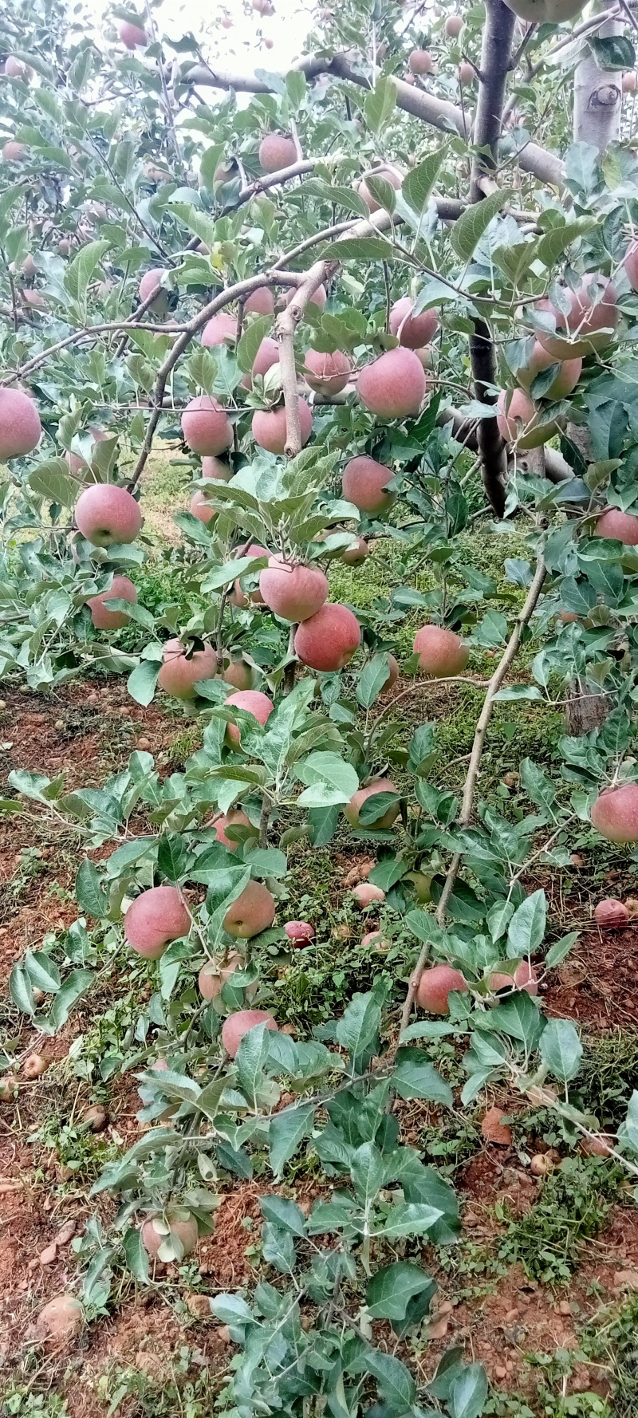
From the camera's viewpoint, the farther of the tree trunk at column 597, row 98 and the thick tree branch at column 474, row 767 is the tree trunk.
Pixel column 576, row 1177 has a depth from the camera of 5.4 feet.
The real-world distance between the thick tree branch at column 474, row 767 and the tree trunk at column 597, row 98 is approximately 4.1 feet.
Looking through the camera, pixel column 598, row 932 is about 6.9 feet away.
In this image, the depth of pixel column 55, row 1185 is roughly 5.8 feet.
